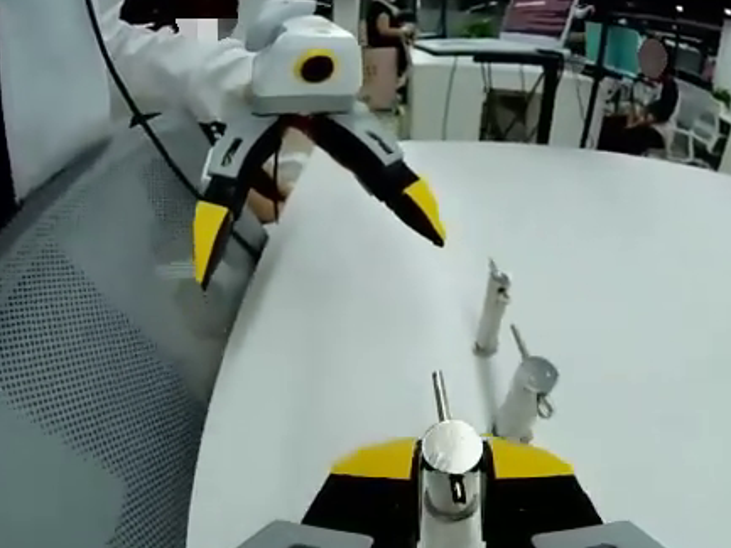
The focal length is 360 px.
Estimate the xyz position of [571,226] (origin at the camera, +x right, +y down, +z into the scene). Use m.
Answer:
(0.220, -0.053, 0.341)

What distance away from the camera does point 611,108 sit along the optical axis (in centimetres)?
178.5

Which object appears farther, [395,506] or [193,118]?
[193,118]

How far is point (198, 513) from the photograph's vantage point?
154mm

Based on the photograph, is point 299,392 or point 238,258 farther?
point 238,258

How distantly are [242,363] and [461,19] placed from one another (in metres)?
5.329

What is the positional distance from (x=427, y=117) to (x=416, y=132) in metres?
0.132

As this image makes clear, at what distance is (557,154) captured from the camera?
519 mm

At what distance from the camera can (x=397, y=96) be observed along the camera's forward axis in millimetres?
3438

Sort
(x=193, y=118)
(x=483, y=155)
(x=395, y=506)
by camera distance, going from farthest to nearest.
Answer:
(x=483, y=155)
(x=193, y=118)
(x=395, y=506)

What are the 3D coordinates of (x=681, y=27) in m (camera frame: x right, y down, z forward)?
(4.155, -3.651, 2.621)

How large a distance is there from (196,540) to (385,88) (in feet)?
12.736

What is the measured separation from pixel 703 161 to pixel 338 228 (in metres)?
3.615

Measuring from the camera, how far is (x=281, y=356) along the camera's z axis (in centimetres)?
24.2

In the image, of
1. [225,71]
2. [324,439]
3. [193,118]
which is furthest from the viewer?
[193,118]

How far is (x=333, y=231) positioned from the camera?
1.183 ft

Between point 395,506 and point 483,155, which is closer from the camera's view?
point 395,506

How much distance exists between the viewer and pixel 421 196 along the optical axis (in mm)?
242

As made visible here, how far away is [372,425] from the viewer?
0.195 metres

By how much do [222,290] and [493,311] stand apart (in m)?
0.238

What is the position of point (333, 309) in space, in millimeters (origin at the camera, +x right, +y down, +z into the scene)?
(-25, 27, 274)

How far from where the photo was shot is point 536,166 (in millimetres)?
476

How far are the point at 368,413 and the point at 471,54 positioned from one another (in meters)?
0.585
